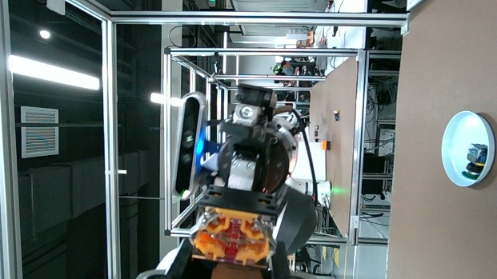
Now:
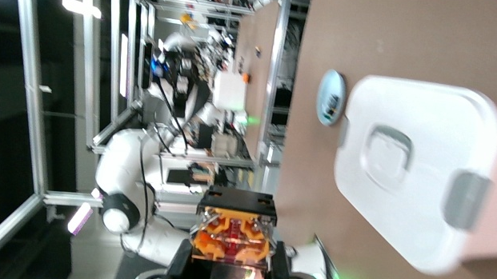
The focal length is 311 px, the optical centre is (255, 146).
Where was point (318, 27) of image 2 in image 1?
[420, 68]
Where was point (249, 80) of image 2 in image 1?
[328, 147]
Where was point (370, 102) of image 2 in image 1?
out of view
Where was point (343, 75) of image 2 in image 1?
[485, 115]
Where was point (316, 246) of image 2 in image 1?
out of view
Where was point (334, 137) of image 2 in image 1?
[484, 203]
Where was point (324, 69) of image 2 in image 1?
[445, 115]
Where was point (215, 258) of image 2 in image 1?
moved
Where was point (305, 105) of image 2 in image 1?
[418, 164]
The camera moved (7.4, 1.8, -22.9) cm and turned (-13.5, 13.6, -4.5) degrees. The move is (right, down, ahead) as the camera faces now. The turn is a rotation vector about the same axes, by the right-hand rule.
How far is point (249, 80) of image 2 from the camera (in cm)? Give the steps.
In image 1: (328, 147)
Lens distortion: small
Without the rotation = (328, 147) rotated by (13.5, -13.6, 4.5) degrees = (256, 76)
Shift in x = 256 − 249 = 7 px, too small to triangulate
Depth by eye ≈ 288.0 cm
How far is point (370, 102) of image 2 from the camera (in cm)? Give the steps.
In image 1: out of view, so can't triangulate
Depth by eye ≈ 54.5 cm
